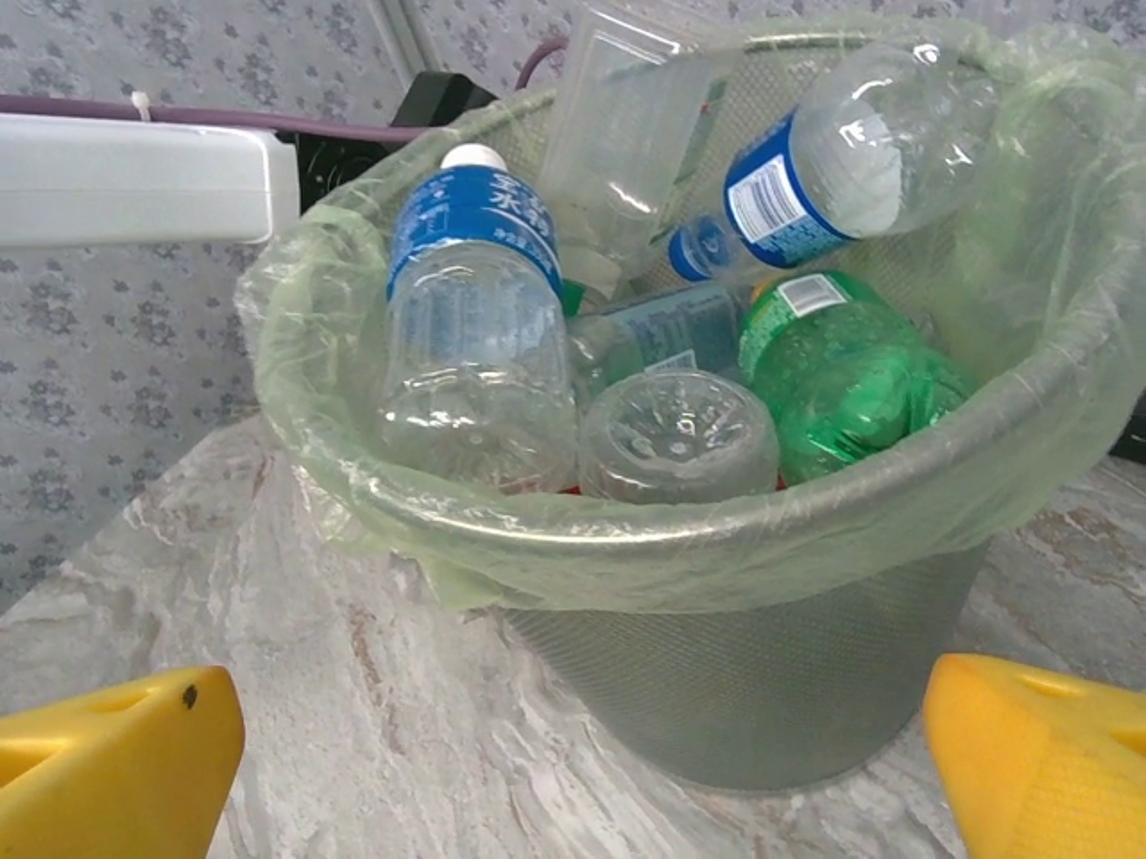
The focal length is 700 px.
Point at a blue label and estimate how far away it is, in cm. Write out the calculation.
Position in the image: (468, 204)
Edge pixels: (395, 232), (554, 229)
Size in pixels = √((554 − 395)² + (232 − 229)²) = 159 px
True size ≈ 5.8 cm
Depth = focal length × true size ÷ size in pixels = 700 × 5.8 ÷ 159 = 25.5 cm
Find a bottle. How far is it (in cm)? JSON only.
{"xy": [475, 410], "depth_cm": 19.5}
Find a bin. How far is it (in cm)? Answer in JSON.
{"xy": [754, 643], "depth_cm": 20.5}
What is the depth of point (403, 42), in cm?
78.7
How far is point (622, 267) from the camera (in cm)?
32.9
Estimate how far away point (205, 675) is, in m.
0.087
